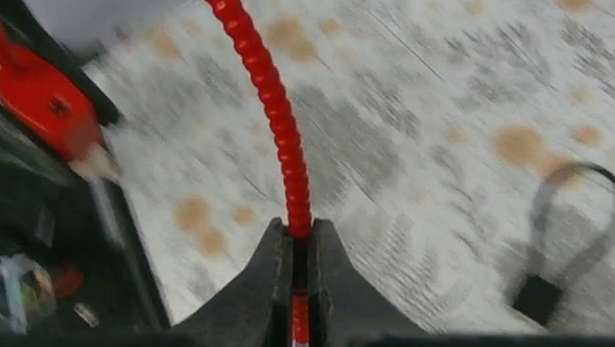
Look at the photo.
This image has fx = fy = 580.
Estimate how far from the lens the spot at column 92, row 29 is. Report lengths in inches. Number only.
30
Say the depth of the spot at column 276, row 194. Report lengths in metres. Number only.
0.54
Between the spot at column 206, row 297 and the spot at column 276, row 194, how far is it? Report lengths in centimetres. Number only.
11
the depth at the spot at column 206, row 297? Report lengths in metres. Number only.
0.51
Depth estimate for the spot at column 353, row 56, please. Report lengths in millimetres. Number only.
579
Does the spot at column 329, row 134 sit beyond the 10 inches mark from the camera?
Yes.
